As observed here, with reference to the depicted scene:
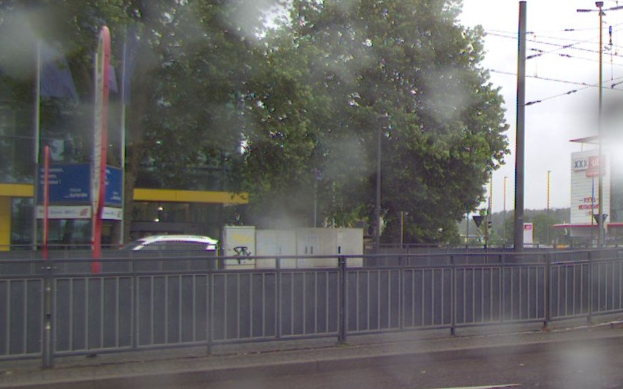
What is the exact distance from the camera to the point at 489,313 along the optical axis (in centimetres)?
887

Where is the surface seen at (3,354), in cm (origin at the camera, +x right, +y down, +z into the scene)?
(-266, 138, 725)

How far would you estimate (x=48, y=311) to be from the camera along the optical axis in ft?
24.1

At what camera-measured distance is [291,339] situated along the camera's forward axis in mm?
8151

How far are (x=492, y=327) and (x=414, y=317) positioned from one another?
107cm

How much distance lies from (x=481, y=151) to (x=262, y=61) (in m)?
12.1

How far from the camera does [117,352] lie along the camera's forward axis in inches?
301

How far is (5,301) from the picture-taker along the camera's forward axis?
7.27 meters

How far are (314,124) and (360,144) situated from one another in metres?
4.75

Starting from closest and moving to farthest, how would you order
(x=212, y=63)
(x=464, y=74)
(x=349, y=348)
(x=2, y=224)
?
1. (x=349, y=348)
2. (x=212, y=63)
3. (x=464, y=74)
4. (x=2, y=224)

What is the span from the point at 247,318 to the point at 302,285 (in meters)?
0.66

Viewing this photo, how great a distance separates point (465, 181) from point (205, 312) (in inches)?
1374

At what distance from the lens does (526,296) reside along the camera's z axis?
29.9 feet

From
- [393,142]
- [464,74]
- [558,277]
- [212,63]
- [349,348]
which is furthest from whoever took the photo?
[464,74]

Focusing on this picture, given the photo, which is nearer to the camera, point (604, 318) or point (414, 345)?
point (414, 345)

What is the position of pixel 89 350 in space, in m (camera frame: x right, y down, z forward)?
(-2.02, 1.41, 7.49)

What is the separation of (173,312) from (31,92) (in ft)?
100

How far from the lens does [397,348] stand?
25.7 ft

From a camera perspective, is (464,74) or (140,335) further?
(464,74)

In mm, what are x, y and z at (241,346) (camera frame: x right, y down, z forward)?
(-684, 1491, 7858)

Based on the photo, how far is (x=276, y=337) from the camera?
8.11 m

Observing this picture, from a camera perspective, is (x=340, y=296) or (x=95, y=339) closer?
(x=95, y=339)

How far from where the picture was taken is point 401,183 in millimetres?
42858
